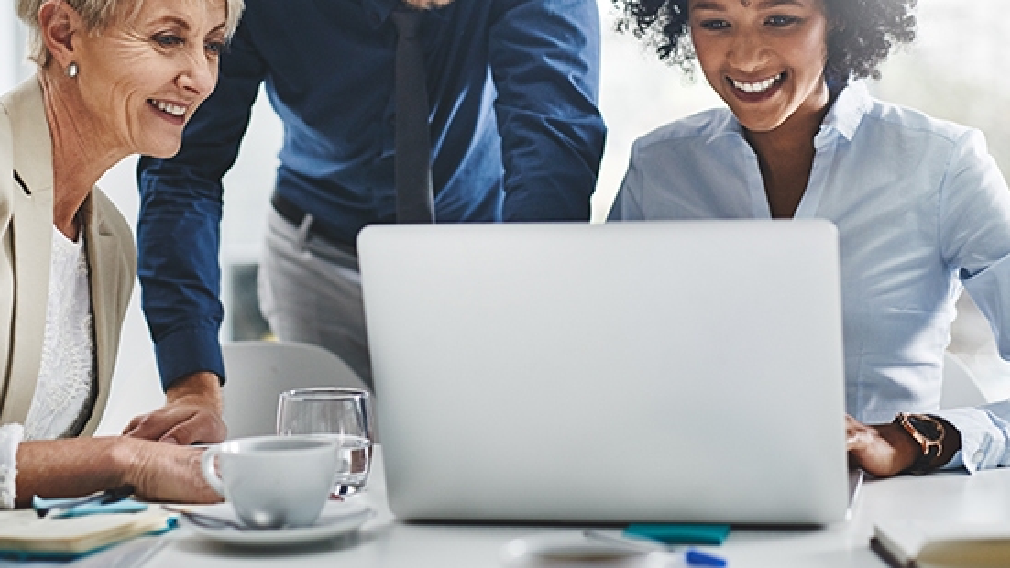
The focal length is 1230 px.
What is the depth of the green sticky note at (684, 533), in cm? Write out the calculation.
Opposite edges: (624, 533), (730, 533)
Real size ≈ 8.4 cm
Apparent size = 730 − 624 = 106 px
Distance = focal length × real size / apparent size = 1230 × 8.4 / 106 = 97.5 cm
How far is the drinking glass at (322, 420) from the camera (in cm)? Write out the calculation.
Opposite edges: (335, 387), (336, 495)
Real size ≈ 10.5 cm
Apparent size = √((336 − 335)² + (495 − 387)²) = 108 px
Distance = focal length × real size / apparent size = 1230 × 10.5 / 108 = 119.6 cm
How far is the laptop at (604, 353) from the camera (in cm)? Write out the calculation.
Opposite edges: (372, 380), (843, 371)
Real size ≈ 38.1 cm
Apparent size = √((843 − 372)² + (380 − 371)²) = 471 px
Distance = focal length × real size / apparent size = 1230 × 38.1 / 471 = 99.5 cm
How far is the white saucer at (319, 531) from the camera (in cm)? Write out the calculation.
Opposite edges: (180, 522), (374, 514)
Real size ≈ 15.7 cm
Apparent size = √((374 − 180)² + (522 − 514)²) = 194 px
Distance = focal length × real size / apparent size = 1230 × 15.7 / 194 = 99.5 cm
